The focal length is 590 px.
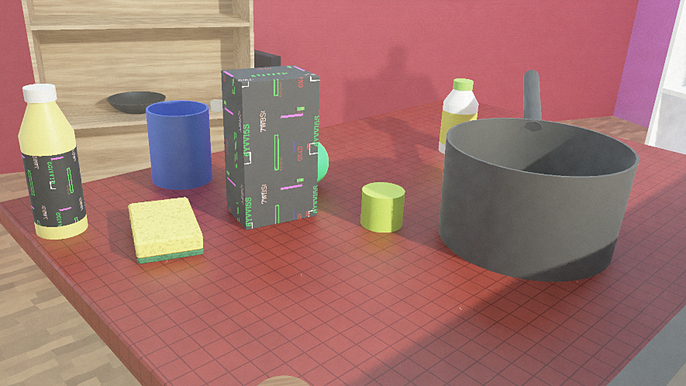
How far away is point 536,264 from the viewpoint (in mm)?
593

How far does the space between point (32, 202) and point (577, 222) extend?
560mm

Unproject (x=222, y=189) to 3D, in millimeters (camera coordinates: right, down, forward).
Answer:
(-159, -5, 785)

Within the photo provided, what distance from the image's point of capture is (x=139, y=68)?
2043 mm

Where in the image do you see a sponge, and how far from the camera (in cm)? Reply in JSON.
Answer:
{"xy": [164, 230], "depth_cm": 61.8}

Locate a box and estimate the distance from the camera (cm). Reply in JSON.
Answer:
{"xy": [270, 143], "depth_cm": 65.3}

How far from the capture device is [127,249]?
2.056 feet

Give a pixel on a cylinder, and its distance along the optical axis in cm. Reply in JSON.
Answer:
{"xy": [382, 207], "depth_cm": 67.4}

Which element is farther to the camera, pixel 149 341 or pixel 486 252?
pixel 486 252

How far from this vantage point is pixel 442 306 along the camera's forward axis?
21.70 inches

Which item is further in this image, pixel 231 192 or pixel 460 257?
pixel 231 192

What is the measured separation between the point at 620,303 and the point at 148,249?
0.466 metres

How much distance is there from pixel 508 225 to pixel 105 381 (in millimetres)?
1431

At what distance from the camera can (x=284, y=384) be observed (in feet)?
1.251

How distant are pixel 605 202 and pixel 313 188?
31.8 cm

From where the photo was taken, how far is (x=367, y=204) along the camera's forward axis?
0.681 meters

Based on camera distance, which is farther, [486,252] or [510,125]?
[510,125]

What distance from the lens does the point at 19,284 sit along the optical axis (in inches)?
81.69

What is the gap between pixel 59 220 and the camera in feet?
2.083

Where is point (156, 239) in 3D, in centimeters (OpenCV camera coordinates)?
(-18.9, 4.8, 59.9)

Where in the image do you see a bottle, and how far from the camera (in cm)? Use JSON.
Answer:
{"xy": [51, 166], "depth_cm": 61.1}
